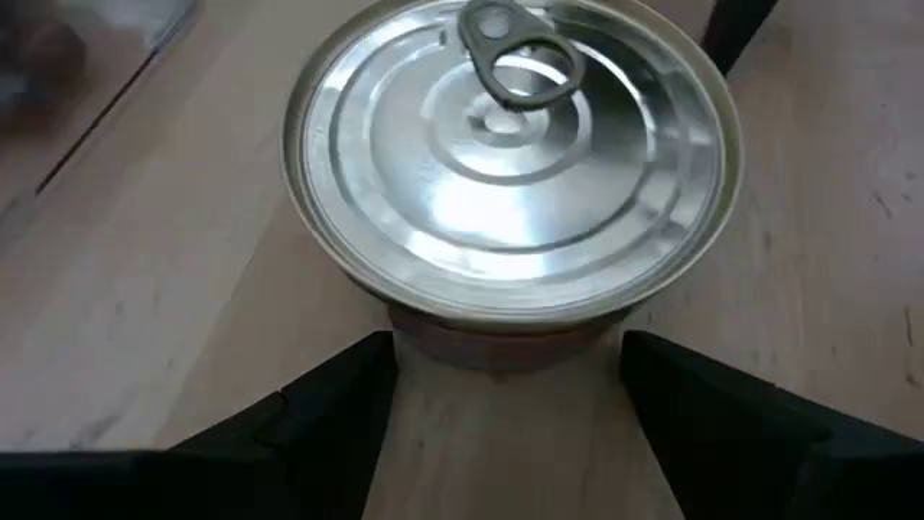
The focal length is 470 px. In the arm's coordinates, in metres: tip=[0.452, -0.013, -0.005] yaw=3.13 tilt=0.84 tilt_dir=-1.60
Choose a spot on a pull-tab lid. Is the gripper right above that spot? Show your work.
Pull-tab lid: at (521, 215)
Spot straight below the gripper: (508, 347)
Error right in the image ≈ -0.002 m
Error up in the image ≈ 0.005 m
Image right, in the arm's axes = (cos(yaw), sin(yaw)) = (cos(3.13), sin(3.13)) = (-1.000, 0.012)
Image up, in the arm's axes = (-sin(yaw), cos(yaw)) = (-0.012, -1.000)
Move = error right · image right + error up · image up = -0.002 · (-1.000, 0.012) + 0.005 · (-0.012, -1.000) = (0.002, -0.005) m
New position = tip + move = (0.452, -0.013) + (0.002, -0.005) = (0.454, -0.018) m
Length of the move = √(0.002² + (-0.005)²) = 0.005 m
Lined up (within 0.02 m)? 0.005 < 0.02, so yes
